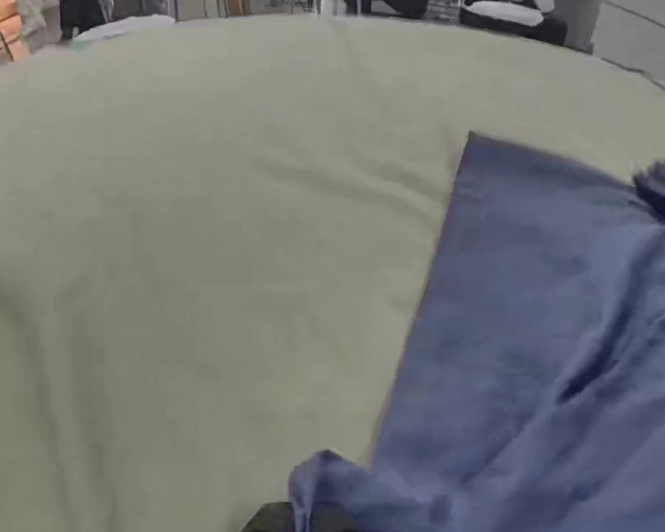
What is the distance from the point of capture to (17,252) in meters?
0.25

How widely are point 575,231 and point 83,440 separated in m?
0.33

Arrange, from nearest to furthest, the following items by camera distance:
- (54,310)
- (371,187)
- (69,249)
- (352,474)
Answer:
(352,474) < (54,310) < (69,249) < (371,187)

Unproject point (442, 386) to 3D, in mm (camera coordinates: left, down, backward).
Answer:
(-52, 55, -188)

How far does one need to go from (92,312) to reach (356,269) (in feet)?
0.51

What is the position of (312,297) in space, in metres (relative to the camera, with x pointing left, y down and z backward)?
(0.011, 0.017, -0.229)

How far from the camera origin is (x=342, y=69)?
1.725 ft

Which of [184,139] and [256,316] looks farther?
[184,139]

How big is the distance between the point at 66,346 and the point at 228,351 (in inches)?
3.59

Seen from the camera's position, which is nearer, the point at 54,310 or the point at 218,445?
the point at 218,445

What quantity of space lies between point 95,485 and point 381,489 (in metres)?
0.12

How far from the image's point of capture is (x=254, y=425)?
0.17 m

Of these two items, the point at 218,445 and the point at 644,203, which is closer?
the point at 218,445

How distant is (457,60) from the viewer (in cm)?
61.0

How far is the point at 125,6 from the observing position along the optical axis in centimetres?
190.1

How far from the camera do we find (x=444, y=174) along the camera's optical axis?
1.097ft

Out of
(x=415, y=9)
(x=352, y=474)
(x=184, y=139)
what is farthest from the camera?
(x=415, y=9)

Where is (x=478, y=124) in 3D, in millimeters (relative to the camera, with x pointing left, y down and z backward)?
(-152, -150, -418)

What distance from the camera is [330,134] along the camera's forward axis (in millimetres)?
374

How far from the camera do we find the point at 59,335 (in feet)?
0.66

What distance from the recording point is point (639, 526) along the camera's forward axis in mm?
128

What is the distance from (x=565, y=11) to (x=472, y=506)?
384.0 cm

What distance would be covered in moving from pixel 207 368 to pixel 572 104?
1.939 ft
